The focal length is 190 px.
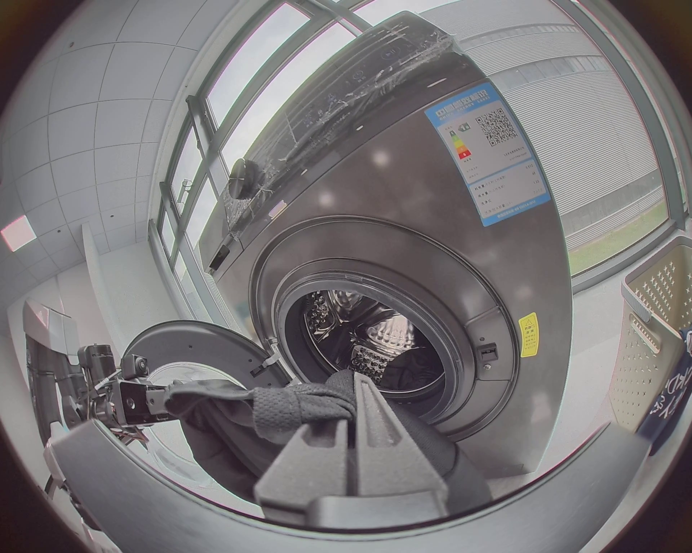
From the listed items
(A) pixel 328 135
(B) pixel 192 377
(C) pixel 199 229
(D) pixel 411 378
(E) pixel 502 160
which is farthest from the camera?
(C) pixel 199 229

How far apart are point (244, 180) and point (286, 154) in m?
0.074

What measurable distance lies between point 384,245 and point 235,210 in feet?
0.763

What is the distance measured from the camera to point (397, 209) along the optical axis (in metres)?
0.159

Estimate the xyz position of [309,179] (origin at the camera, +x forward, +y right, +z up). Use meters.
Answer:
(0.186, -0.040, 0.105)

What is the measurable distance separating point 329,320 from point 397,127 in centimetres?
59.5

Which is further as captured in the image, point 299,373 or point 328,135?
point 299,373

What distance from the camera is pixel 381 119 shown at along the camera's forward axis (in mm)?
132

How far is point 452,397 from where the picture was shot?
0.675 ft

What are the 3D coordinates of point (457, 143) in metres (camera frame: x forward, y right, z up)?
(0.115, 0.087, 0.105)

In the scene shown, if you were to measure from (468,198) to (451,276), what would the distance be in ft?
0.238

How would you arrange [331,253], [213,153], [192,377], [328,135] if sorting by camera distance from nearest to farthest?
[328,135] < [331,253] < [192,377] < [213,153]

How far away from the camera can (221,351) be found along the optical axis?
0.319 metres

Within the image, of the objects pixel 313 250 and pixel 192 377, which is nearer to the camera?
pixel 313 250

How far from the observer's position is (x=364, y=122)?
138 millimetres

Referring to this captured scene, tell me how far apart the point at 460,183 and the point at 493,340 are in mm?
162

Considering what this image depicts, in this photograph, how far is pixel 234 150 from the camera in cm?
121.0

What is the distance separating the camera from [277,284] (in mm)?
297

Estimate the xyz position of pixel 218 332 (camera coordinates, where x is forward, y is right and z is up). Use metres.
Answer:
(0.329, -0.264, -0.114)

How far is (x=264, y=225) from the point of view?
243mm

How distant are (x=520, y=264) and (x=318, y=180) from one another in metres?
0.208

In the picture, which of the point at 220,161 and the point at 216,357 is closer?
the point at 216,357

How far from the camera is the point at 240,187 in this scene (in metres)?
0.217
